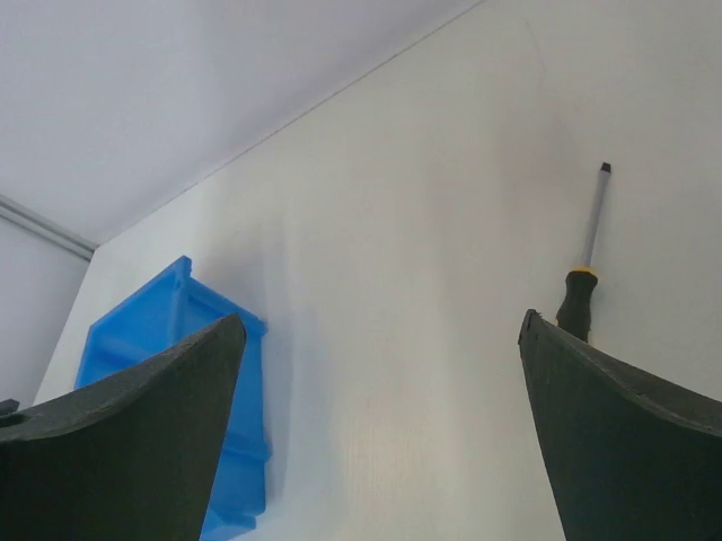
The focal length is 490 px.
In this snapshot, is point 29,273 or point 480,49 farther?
point 29,273

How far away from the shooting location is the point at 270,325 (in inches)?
20.24

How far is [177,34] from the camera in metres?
0.655

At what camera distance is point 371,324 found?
0.429 metres

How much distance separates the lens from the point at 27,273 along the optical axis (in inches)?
36.75

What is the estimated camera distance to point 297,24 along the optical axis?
639 millimetres

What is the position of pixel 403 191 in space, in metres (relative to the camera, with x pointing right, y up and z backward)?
(0.044, 0.081, -0.496)

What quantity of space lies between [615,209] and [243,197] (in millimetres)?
502

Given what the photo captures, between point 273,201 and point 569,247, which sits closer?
point 569,247

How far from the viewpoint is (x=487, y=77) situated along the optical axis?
0.510 m

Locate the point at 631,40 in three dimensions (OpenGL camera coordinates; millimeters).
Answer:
(243, 208, -421)

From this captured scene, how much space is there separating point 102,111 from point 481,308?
680mm

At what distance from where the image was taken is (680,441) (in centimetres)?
6.7

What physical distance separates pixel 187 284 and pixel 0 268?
0.661m

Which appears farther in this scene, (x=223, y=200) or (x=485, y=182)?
(x=223, y=200)

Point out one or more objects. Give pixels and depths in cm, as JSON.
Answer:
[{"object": "screwdriver", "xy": [588, 244], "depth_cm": 34.0}]

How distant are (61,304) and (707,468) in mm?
1093

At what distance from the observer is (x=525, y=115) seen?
450mm
